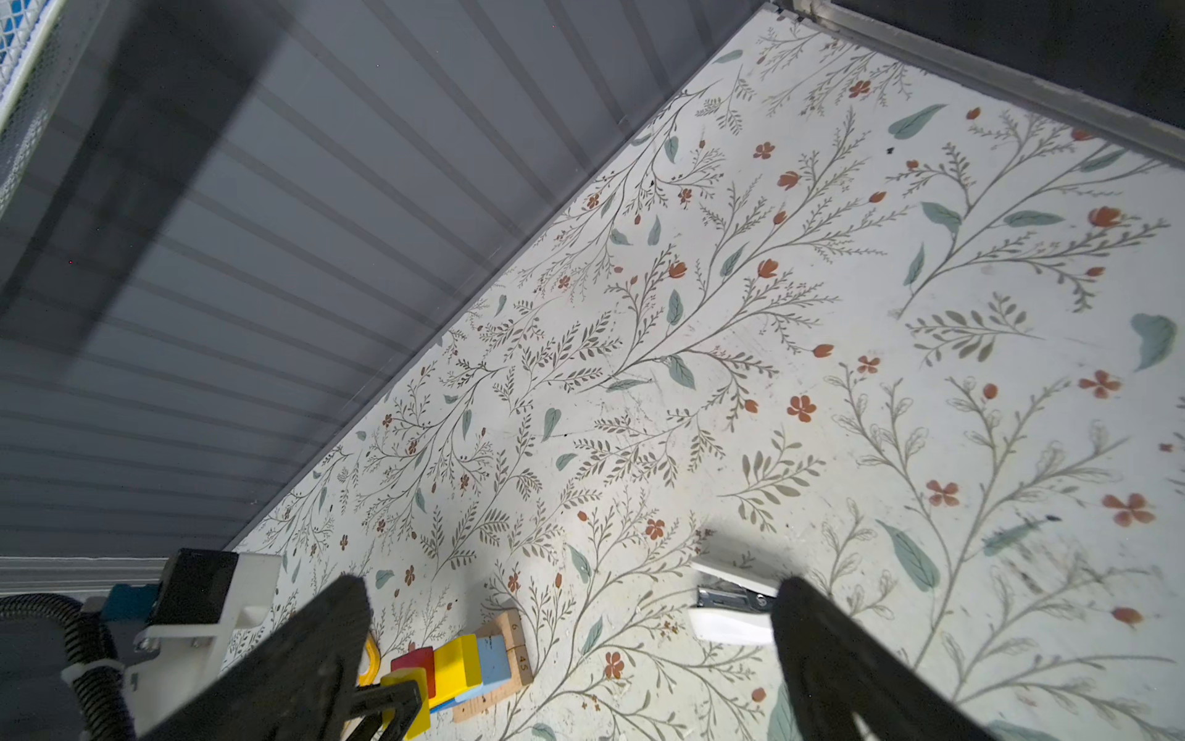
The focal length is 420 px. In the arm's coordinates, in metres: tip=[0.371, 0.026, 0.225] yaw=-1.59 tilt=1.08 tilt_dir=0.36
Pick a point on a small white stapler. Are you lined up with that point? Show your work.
Small white stapler: at (730, 613)
Spot straight below the gripper: (759, 595)
Offset right in the picture: about -0.018 m
Offset up in the picture: about -0.008 m
Picture right, in the arm's axes = (cos(yaw), sin(yaw)) = (cos(-1.59), sin(-1.59)) = (-0.019, -1.000)
Picture up, in the arm's axes = (-sin(yaw), cos(yaw)) = (1.000, -0.019)
Move = offset right * picture right + offset up * picture up = -0.018 * (-0.019, -1.000) + (-0.008) * (1.000, -0.019) = (-0.008, 0.018) m
Goal = tip + move = (0.371, 0.026) + (-0.008, 0.018) = (0.363, 0.044) m
Distance to move = sqrt((-0.008)^2 + 0.018^2) = 0.01970 m
Lined up (within 0.02 m)? 0.01970 < 0.02, so yes
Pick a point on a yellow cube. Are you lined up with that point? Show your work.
Yellow cube: at (458, 662)
Spot straight below the gripper: (759, 595)
Offset right in the picture: about -0.201 m
Offset up in the picture: about -0.037 m
Picture right, in the arm's axes = (cos(yaw), sin(yaw)) = (cos(-1.59), sin(-1.59)) = (-0.019, -1.000)
Picture up, in the arm's axes = (-sin(yaw), cos(yaw)) = (1.000, -0.019)
Move = offset right * picture right + offset up * picture up = -0.201 * (-0.019, -1.000) + (-0.037) * (1.000, -0.019) = (-0.033, 0.202) m
Goal = tip + move = (0.371, 0.026) + (-0.033, 0.202) = (0.338, 0.228) m
Distance to move = sqrt((-0.033)^2 + 0.202^2) = 0.205 m
Lined up (within 0.02 m)? 0.205 >= 0.02, so no
